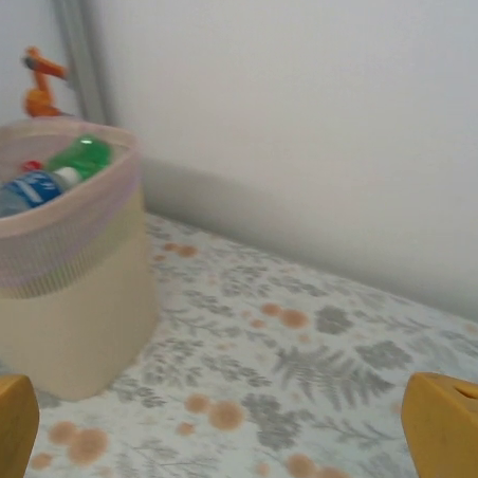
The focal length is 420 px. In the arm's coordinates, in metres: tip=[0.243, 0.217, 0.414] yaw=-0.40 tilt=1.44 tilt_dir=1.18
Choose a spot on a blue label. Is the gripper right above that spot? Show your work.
Blue label: at (36, 186)
Spot straight below the gripper: below the picture
Gap right in the picture ≈ -0.212 m
Gap up in the picture ≈ 0.362 m
Picture right, in the arm's axes = (cos(yaw), sin(yaw)) = (cos(-0.40), sin(-0.40)) = (0.921, -0.389)
Picture up, in the arm's axes = (-sin(yaw), cos(yaw)) = (0.389, 0.921)
Move = gap right × picture right + gap up × picture up = -0.212 × (0.921, -0.389) + 0.362 × (0.389, 0.921) = (-0.054, 0.416) m
New position = tip + move = (0.243, 0.217) + (-0.054, 0.416) = (0.189, 0.633) m
Distance to move = √((-0.054)² + 0.416²) = 0.419 m
Lined up (within 0.02 m)? 0.419 ≥ 0.02, so no
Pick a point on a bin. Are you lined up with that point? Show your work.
Bin: at (52, 278)
Spot straight below the gripper: below the picture
Gap right in the picture ≈ -0.180 m
Gap up in the picture ≈ 0.270 m
Picture right, in the arm's axes = (cos(yaw), sin(yaw)) = (cos(-0.40), sin(-0.40)) = (0.921, -0.389)
Picture up, in the arm's axes = (-sin(yaw), cos(yaw)) = (0.389, 0.921)
Move = gap right × picture right + gap up × picture up = -0.180 × (0.921, -0.389) + 0.270 × (0.389, 0.921) = (-0.061, 0.319) m
New position = tip + move = (0.243, 0.217) + (-0.061, 0.319) = (0.182, 0.536) m
Distance to move = √((-0.061)² + 0.319²) = 0.325 m
Lined up (within 0.02 m)? 0.325 ≥ 0.02, so no
